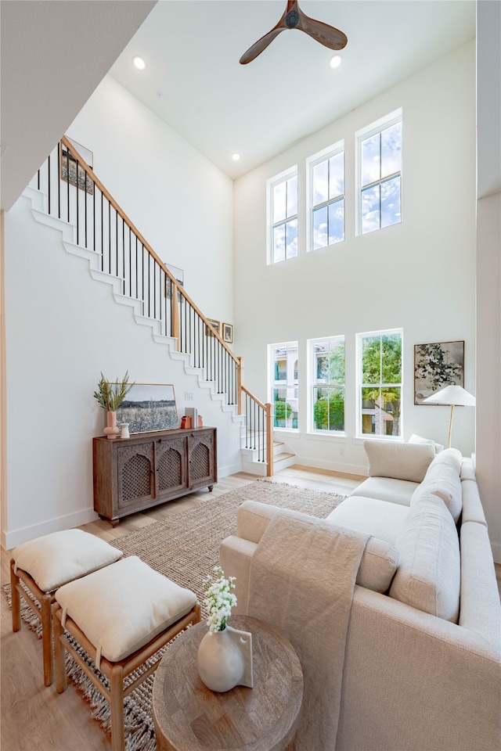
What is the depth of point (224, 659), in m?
0.930
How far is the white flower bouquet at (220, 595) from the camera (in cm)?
97.8
